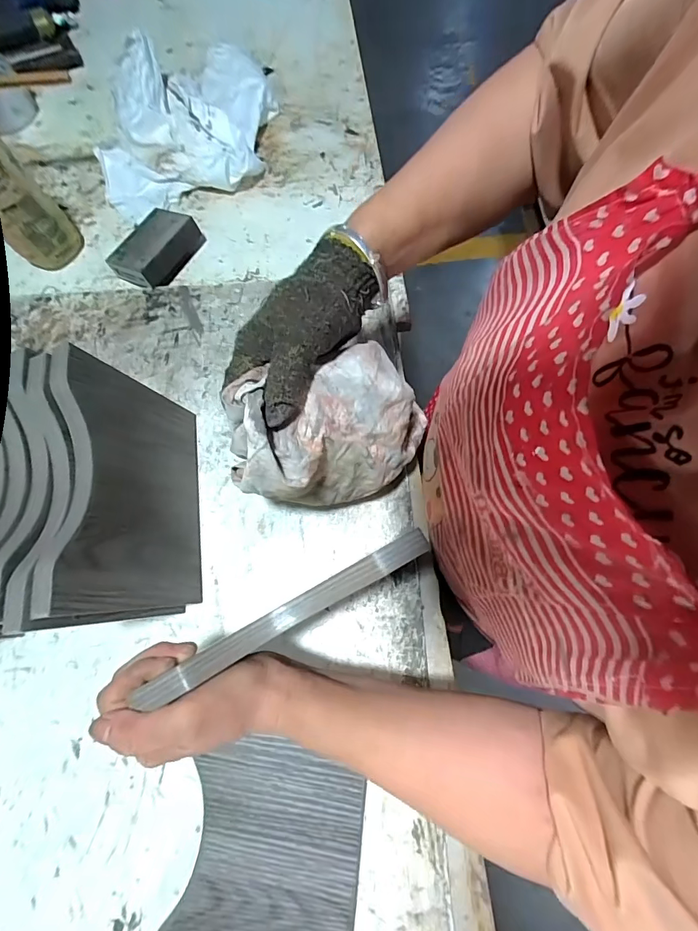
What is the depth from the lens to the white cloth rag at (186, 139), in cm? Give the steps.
Opposite edges: (135, 30), (135, 225)
Actual size across the line of sight ≈ 26.3 cm
Size in pixels = 225 - 30 = 195 px
Focal length ≈ 410 px
Depth = focal length × actual size / size in pixels = 410 × 26.3 / 195 = 55.3 cm
